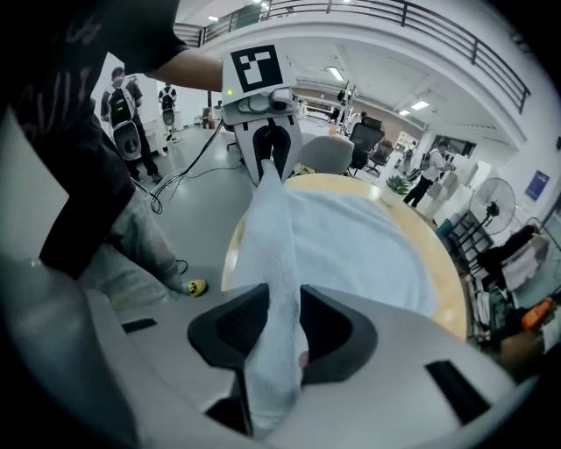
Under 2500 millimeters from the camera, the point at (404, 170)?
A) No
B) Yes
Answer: A)
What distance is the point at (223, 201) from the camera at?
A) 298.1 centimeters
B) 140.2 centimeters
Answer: B)
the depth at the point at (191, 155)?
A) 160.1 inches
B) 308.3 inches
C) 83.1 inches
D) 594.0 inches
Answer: C)
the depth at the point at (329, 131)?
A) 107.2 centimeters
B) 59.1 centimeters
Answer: A)
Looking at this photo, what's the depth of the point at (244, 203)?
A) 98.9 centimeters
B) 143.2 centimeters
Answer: B)
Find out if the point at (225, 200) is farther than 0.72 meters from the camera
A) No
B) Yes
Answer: B)
